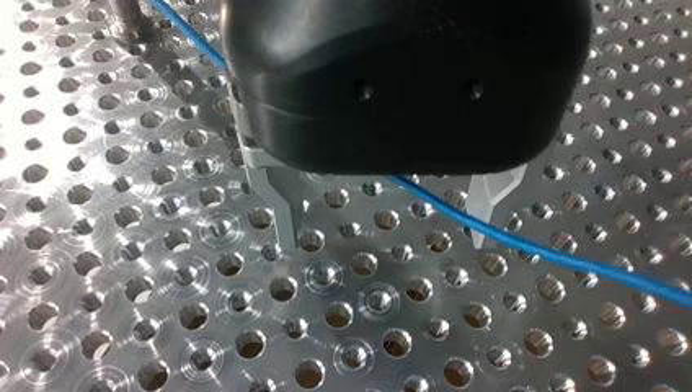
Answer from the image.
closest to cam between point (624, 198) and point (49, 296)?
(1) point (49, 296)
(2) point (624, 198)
(1) point (49, 296)
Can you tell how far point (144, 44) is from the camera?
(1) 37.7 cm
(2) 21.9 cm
(2) 21.9 cm
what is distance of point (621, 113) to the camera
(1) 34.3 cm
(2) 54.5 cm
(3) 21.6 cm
(3) 21.6 cm
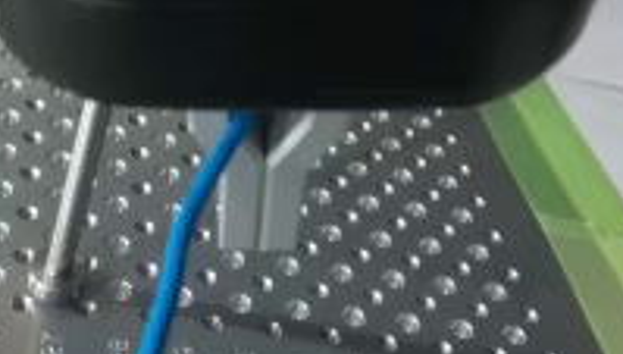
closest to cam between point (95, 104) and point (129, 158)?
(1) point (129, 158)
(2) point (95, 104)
(2) point (95, 104)
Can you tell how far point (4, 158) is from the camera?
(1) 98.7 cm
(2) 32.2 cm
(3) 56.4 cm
(2) 32.2 cm
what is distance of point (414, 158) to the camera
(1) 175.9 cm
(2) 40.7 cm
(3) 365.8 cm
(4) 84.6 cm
(2) 40.7 cm
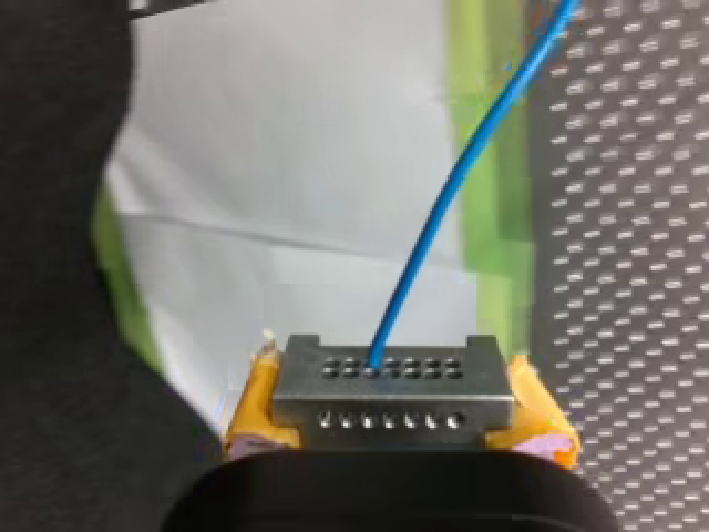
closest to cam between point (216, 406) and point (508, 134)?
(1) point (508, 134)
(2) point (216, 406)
(1) point (508, 134)
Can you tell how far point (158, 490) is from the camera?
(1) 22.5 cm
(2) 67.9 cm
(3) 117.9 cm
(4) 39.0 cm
(2) 67.9 cm
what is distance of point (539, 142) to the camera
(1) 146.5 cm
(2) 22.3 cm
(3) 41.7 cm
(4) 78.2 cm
(3) 41.7 cm
